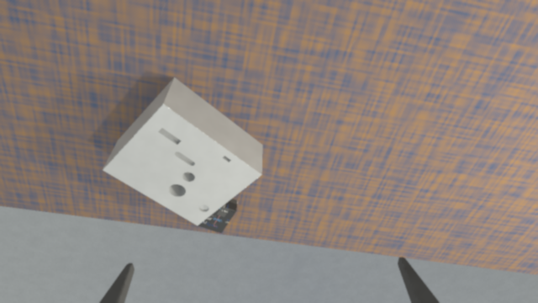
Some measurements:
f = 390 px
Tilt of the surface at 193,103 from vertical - 0°
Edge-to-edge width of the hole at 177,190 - 20 millimeters
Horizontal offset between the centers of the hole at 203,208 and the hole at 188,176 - 51 millimeters
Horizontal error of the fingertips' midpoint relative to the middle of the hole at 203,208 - 231 millimeters
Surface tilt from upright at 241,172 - 90°
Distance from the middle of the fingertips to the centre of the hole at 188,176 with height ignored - 190 millimeters
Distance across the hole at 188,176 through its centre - 14 millimeters
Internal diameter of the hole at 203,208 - 12 millimeters
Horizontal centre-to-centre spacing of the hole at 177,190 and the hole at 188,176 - 26 millimeters
